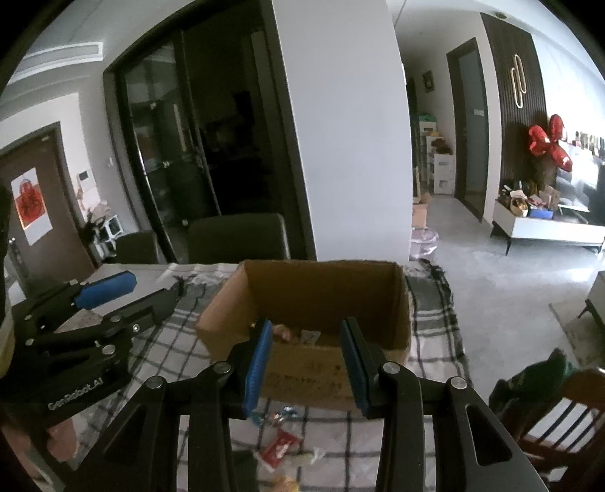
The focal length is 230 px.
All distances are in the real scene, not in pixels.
(1) What's the straight distance from point column 348, row 339 over to point column 404, row 176? No need to be exact.
Solution: about 4 feet
(2) How distant is point column 313, row 234 from point column 454, row 207? No need to be exact.
Solution: about 7 feet
(3) Point column 348, row 339 and point column 431, row 120: which of them is farther from the lens?
Solution: point column 431, row 120
(4) Estimate how far from the lens point column 111, row 207 is. No need to be exact.
Solution: about 5 feet
